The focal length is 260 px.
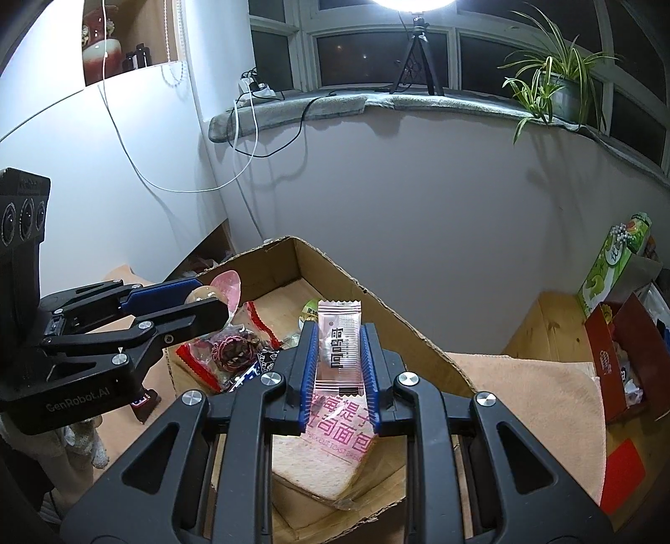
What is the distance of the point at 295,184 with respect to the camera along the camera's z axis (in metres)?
0.615

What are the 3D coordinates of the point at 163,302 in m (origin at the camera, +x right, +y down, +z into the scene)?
(-0.112, 0.025, 0.138)

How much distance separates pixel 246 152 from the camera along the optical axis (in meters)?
0.587

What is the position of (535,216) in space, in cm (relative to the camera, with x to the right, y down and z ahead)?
(45.0, -10.6, 45.2)

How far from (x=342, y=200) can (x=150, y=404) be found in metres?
0.551

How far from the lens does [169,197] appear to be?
535 millimetres

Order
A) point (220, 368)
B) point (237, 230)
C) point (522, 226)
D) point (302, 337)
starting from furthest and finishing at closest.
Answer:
1. point (237, 230)
2. point (522, 226)
3. point (220, 368)
4. point (302, 337)

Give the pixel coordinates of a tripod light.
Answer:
[419, 33]

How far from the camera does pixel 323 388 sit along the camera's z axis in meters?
0.108

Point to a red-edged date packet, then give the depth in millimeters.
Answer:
(228, 350), 196 millimeters

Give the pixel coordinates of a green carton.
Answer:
(616, 264)

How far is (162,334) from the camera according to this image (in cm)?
9.6

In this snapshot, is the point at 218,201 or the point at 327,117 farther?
the point at 218,201

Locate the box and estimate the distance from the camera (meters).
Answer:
[335, 268], 0.243 meters

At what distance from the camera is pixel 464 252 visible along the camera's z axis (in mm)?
574

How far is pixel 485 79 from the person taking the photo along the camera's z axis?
80.9cm

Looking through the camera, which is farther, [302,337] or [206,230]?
[206,230]

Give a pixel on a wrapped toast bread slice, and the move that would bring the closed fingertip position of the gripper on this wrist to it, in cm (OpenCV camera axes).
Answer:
(323, 456), offset (-1.0, 8.8, 0.3)

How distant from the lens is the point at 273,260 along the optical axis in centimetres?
29.3

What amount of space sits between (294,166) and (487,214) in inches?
18.21

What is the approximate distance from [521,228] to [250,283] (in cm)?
57.2

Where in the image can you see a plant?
(551, 87)

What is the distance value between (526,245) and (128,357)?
2.282 ft
